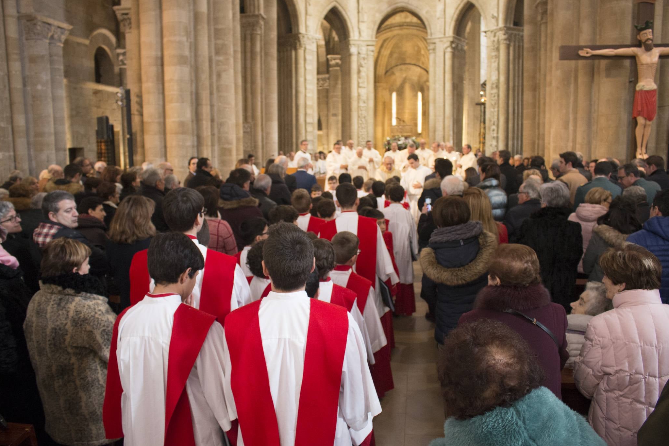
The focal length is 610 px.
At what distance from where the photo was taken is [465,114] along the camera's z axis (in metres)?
29.7

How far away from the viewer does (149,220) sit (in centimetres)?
437

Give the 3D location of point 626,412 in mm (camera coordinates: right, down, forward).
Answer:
(1431, 928, 3009)

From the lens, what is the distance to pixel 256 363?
8.56ft

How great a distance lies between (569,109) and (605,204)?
903 cm

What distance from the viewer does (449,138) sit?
26.7 meters

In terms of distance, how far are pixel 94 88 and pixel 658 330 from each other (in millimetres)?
19634

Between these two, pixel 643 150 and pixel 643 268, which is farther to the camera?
pixel 643 150

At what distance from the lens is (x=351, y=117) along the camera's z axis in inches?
1058

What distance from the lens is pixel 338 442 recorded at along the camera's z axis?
2.71 metres

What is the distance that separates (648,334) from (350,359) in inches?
57.3

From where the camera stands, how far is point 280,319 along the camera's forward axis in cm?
261

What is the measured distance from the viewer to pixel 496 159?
56.4 ft

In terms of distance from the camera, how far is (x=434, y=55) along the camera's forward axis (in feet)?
88.5

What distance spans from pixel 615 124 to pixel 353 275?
972 cm

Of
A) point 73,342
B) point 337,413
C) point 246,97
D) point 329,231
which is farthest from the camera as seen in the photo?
point 246,97

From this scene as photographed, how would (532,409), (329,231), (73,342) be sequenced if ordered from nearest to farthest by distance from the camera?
1. (532,409)
2. (73,342)
3. (329,231)

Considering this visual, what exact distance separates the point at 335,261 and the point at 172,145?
9.26m

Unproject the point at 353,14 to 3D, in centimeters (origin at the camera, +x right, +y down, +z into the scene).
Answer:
(83, -905, 2675)

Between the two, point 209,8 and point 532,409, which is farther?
point 209,8

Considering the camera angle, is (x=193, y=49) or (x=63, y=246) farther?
(x=193, y=49)

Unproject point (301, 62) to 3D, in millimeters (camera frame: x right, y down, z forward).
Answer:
(-1344, -6456, 24818)

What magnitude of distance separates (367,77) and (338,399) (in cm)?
2540
